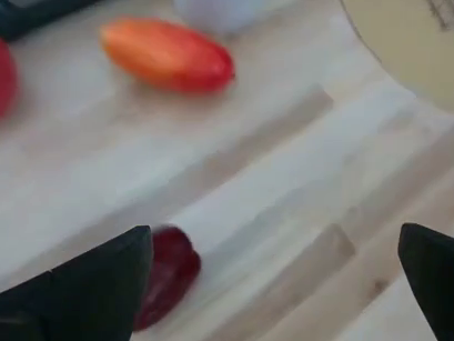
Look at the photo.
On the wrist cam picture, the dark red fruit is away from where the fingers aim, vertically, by 9.8 centimetres down.
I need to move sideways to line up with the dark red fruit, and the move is 6.6 centimetres to the left.
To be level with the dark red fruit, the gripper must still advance 13.1 centimetres.
